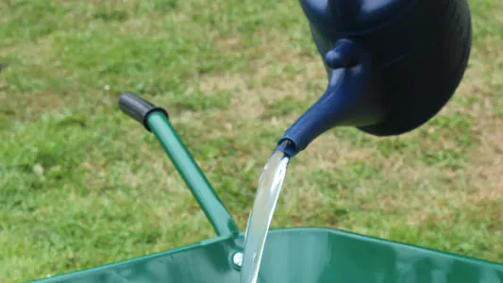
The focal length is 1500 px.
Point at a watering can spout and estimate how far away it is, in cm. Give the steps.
Pixel: (335, 100)
Edges: (292, 157), (362, 56)
Apparent span = √((362 - 292)² + (157 - 56)²) = 123 px
True span ≈ 15.3 cm
Distance = focal length · true span / apparent span = 1500 · 15.3 / 123 = 186.6 cm
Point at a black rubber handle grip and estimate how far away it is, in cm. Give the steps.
Pixel: (139, 108)
Edges: (120, 100), (168, 117)
Apparent span = √((168 - 120)² + (117 - 100)²) = 51 px
True span ≈ 7.2 cm
Distance = focal length · true span / apparent span = 1500 · 7.2 / 51 = 211.8 cm
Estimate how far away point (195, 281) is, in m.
2.097
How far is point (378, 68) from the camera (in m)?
1.890
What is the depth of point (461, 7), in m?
1.964
